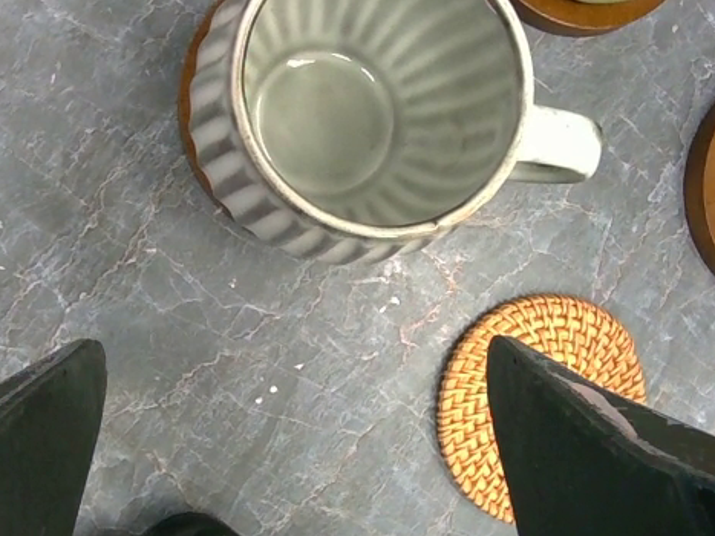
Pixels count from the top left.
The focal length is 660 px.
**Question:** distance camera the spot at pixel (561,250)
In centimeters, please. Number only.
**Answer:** 29.5

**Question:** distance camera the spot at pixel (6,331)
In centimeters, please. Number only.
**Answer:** 23.4

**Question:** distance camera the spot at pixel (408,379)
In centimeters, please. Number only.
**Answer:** 27.8

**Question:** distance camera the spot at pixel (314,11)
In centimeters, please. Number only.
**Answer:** 23.4

